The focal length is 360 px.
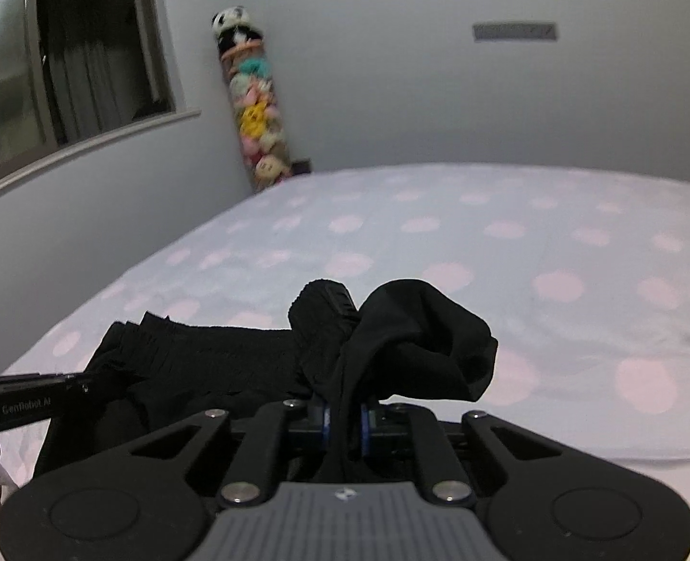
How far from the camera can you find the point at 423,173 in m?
0.941

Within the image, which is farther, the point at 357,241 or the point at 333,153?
the point at 333,153

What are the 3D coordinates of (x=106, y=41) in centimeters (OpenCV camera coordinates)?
(-178.8, -183.7, 178.8)

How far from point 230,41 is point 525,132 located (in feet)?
5.325

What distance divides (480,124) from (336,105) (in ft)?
2.480

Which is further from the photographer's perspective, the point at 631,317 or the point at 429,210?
the point at 429,210

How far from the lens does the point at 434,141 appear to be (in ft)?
5.410

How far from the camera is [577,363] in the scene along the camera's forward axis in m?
0.265

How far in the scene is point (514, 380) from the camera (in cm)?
26.9

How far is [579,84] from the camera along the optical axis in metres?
1.192

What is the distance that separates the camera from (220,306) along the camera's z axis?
1.595 ft

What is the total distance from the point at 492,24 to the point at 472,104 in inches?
17.15

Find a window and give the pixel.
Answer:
[89, 75]

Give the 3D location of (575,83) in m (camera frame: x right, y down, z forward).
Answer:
(1.038, -0.915, 1.201)

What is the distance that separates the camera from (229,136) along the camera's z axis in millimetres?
1886

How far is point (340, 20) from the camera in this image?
1506 millimetres

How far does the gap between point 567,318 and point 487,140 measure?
1.471 m

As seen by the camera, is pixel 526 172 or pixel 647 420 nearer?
pixel 647 420
